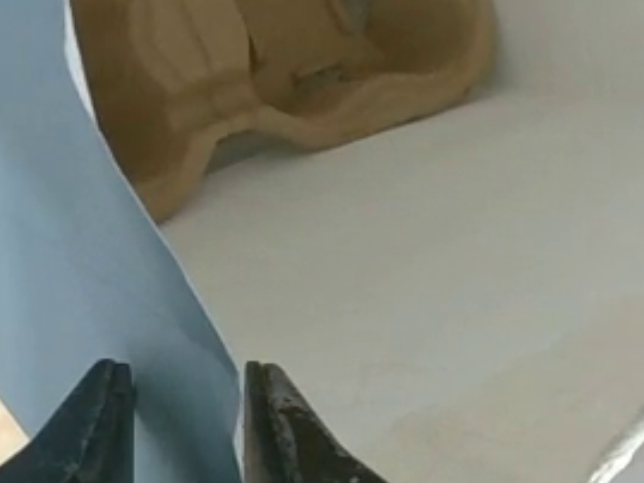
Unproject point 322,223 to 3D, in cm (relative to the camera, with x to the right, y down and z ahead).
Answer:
(-0.1, -0.5, 29.5)

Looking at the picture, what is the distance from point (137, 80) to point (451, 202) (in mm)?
105

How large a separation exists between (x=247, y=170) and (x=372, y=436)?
0.157 metres

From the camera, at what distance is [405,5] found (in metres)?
0.360

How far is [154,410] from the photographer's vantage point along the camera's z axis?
13.8cm

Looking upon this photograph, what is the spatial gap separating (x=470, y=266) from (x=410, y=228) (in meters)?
0.031

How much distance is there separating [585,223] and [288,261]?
0.245 feet

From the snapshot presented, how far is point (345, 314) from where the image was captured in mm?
246

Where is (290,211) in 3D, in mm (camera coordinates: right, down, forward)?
(-10, -9, 306)

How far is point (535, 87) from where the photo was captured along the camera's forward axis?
348 mm

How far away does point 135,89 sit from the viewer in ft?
1.059

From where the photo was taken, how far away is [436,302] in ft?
0.797

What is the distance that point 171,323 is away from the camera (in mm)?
130

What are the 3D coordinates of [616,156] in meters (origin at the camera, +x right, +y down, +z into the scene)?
(0.078, -0.023, 0.292)

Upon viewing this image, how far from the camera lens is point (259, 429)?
0.121 metres

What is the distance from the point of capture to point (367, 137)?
34.7 cm
